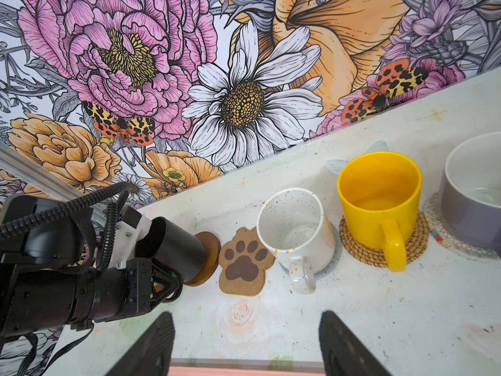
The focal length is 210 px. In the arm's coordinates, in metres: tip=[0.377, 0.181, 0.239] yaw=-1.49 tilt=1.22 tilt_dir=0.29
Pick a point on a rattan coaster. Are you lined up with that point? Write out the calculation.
Rattan coaster: pixel (356, 250)
Going straight down, the gripper lands at: (339, 364)
Offset right in the image ≈ 0.058 m
Offset up in the image ≈ 0.121 m
Image right, in the arm's axes = (cos(yaw), sin(yaw)) = (cos(-1.49), sin(-1.49)) = (0.081, -0.997)
Image up, in the arm's axes = (-sin(yaw), cos(yaw)) = (0.997, 0.081)
Move = offset right × image right + offset up × image up = 0.058 × (0.081, -0.997) + 0.121 × (0.997, 0.081) = (0.125, -0.048) m
Target = tip + move = (0.377, 0.181) + (0.125, -0.048) = (0.502, 0.133) m
Length of the move = √(0.125² + (-0.048)²) = 0.134 m
Lined up (within 0.02 m)? 0.134 ≥ 0.02, so no
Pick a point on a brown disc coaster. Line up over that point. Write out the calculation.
Brown disc coaster: pixel (211, 260)
Going straight down, the gripper lands at: (339, 364)
Offset right in the image ≈ -0.194 m
Offset up in the image ≈ 0.164 m
Image right, in the arm's axes = (cos(yaw), sin(yaw)) = (cos(-1.49), sin(-1.49)) = (0.081, -0.997)
Image up, in the arm's axes = (-sin(yaw), cos(yaw)) = (0.997, 0.081)
Move = offset right × image right + offset up × image up = -0.194 × (0.081, -0.997) + 0.164 × (0.997, 0.081) = (0.148, 0.207) m
Target = tip + move = (0.377, 0.181) + (0.148, 0.207) = (0.525, 0.388) m
Length of the move = √(0.148² + 0.207²) = 0.254 m
Lined up already (within 0.02 m)? 0.254 ≥ 0.02, so no
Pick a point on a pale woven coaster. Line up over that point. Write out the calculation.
Pale woven coaster: pixel (437, 230)
Going straight down, the gripper lands at: (339, 364)
Offset right in the image ≈ 0.154 m
Offset up in the image ≈ 0.121 m
Image right, in the arm's axes = (cos(yaw), sin(yaw)) = (cos(-1.49), sin(-1.49)) = (0.081, -0.997)
Image up, in the arm's axes = (-sin(yaw), cos(yaw)) = (0.997, 0.081)
Move = offset right × image right + offset up × image up = 0.154 × (0.081, -0.997) + 0.121 × (0.997, 0.081) = (0.133, -0.144) m
Target = tip + move = (0.377, 0.181) + (0.133, -0.144) = (0.510, 0.037) m
Length of the move = √(0.133² + (-0.144)²) = 0.196 m
Lined up already (within 0.02 m)? 0.196 ≥ 0.02, so no
